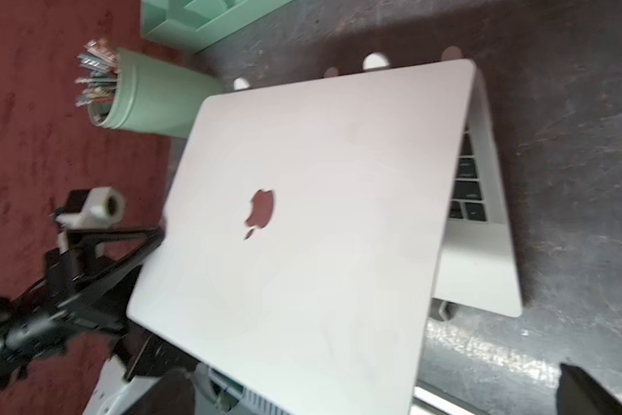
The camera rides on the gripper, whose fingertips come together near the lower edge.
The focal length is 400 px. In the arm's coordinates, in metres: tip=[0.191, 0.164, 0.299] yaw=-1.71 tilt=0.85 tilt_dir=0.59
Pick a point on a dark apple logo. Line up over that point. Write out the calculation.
Dark apple logo: at (259, 219)
Where the gripper would land: (584, 274)
Gap right in the picture: about -0.194 m
Gap up in the picture: about 0.038 m
Picture right, in the arm's axes = (cos(yaw), sin(yaw)) = (cos(-1.71), sin(-1.71)) = (-0.139, -0.990)
Picture up, in the arm's axes = (-sin(yaw), cos(yaw)) = (0.990, -0.139)
Move = gap right * picture right + gap up * picture up = -0.194 * (-0.139, -0.990) + 0.038 * (0.990, -0.139) = (0.065, 0.187) m
Target = tip + move = (0.191, 0.164) + (0.065, 0.187) = (0.256, 0.351) m
Length of the move = sqrt(0.065^2 + 0.187^2) = 0.198 m
Lined up before the move (within 0.02 m)? 0.198 >= 0.02, so no
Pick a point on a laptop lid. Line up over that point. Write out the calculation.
Laptop lid: at (286, 282)
Where the gripper would land: (584, 274)
Gap right in the picture: about -0.149 m
Gap up in the picture: about -0.001 m
Picture right, in the arm's axes = (cos(yaw), sin(yaw)) = (cos(-1.71), sin(-1.71)) = (-0.139, -0.990)
Picture up, in the arm's axes = (-sin(yaw), cos(yaw)) = (0.990, -0.139)
Move = gap right * picture right + gap up * picture up = -0.149 * (-0.139, -0.990) + (-0.001) * (0.990, -0.139) = (0.020, 0.148) m
Target = tip + move = (0.191, 0.164) + (0.020, 0.148) = (0.211, 0.312) m
Length of the move = sqrt(0.020^2 + 0.148^2) = 0.149 m
Lined up before the move (within 0.02 m)? 0.149 >= 0.02, so no
